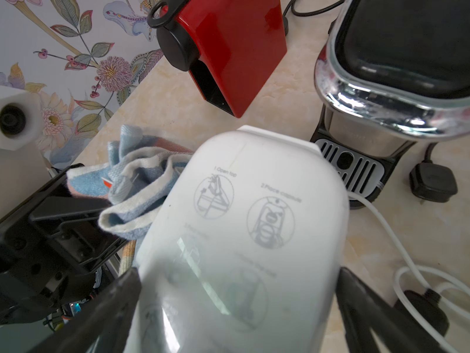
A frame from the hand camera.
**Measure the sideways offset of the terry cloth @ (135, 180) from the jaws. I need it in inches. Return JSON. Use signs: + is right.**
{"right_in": -2.5}

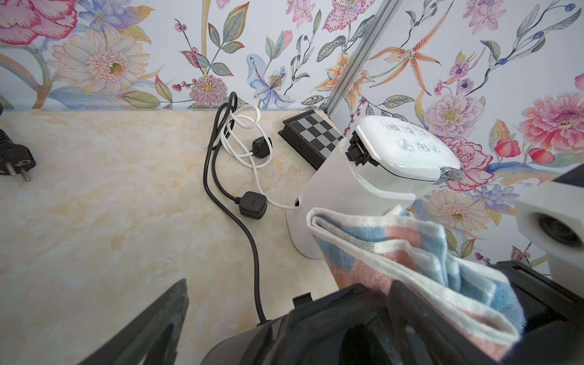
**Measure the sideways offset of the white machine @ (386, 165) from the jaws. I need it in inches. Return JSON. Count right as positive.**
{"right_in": 4.4}

